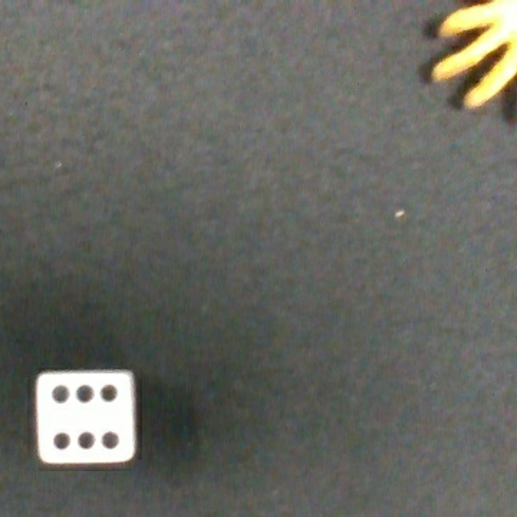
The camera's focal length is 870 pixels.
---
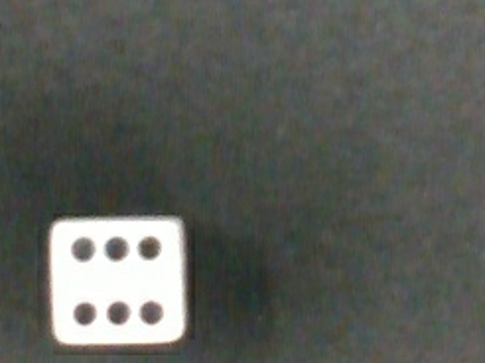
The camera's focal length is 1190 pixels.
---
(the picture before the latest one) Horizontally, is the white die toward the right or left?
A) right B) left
B)
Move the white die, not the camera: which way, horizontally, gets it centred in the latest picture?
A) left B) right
B)
